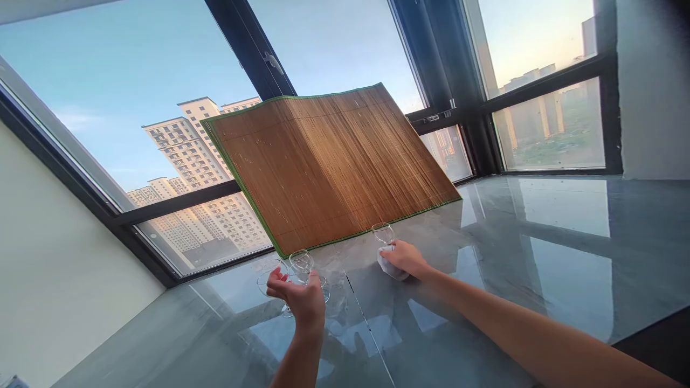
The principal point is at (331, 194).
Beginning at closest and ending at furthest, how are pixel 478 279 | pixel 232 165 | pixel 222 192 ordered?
1. pixel 478 279
2. pixel 232 165
3. pixel 222 192

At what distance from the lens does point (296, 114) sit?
688 mm

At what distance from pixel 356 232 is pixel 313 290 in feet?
1.390

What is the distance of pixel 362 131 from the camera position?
0.753m

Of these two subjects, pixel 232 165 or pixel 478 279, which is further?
pixel 232 165

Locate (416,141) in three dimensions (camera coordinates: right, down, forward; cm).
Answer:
(39.0, -32.3, 76.6)

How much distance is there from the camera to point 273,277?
340mm

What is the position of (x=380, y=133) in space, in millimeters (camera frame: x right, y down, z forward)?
(226, -369, 764)

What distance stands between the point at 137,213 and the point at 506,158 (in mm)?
1812

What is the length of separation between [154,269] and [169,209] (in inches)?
15.73

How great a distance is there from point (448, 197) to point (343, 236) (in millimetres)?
526

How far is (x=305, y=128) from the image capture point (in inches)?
27.30

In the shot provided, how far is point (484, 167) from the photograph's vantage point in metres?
0.930

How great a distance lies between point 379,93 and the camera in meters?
0.795

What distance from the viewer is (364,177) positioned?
0.720 meters

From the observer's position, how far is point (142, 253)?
783 mm

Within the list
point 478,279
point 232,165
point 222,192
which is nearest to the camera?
point 478,279

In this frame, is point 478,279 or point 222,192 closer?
point 478,279

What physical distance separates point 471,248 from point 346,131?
70.3 centimetres

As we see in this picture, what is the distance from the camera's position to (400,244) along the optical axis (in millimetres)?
424

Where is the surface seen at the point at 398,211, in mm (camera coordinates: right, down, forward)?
(292, 97, 723)

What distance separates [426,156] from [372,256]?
0.620m
